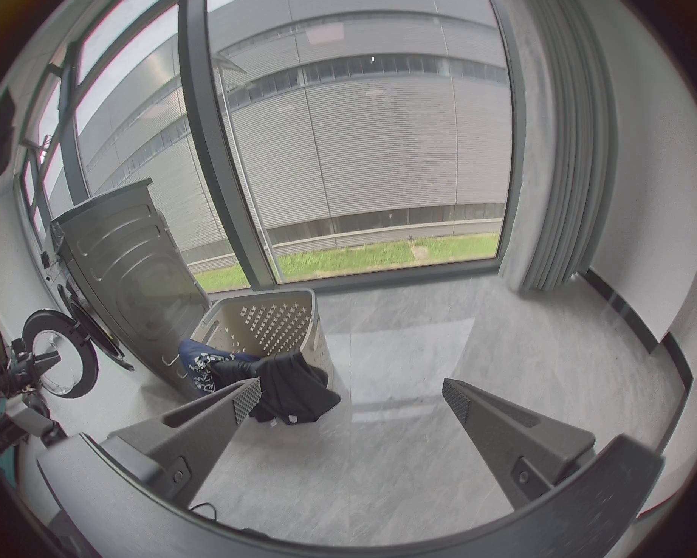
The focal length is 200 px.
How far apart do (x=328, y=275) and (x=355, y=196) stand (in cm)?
48.2

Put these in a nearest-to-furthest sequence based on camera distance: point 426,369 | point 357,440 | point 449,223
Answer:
point 357,440 < point 426,369 < point 449,223

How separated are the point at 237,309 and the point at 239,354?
162mm

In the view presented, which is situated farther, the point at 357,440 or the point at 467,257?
the point at 467,257

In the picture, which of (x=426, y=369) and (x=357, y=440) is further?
(x=426, y=369)

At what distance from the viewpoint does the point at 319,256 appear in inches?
43.30

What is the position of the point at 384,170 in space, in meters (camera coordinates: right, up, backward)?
(0.167, 0.497, -0.823)

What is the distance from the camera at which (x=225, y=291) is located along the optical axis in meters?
1.239

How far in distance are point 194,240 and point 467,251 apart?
5.479ft

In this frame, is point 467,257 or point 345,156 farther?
point 467,257

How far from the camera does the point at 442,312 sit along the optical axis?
869 millimetres

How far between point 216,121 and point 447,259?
1.423 meters

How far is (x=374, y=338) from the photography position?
2.684 ft

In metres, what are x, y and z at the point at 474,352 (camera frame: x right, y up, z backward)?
(0.499, -0.288, -0.664)

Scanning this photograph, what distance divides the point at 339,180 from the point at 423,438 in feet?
3.427

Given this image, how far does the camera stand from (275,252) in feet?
3.544

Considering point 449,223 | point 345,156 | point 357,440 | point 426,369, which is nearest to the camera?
point 357,440

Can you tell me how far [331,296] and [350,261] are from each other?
0.225m

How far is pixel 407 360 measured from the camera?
0.702 meters

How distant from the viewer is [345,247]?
1.065m

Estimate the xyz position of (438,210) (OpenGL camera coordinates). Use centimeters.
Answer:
(46.8, 36.1, -94.1)

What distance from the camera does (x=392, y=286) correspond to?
1095mm

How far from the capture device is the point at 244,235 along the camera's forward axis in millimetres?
901
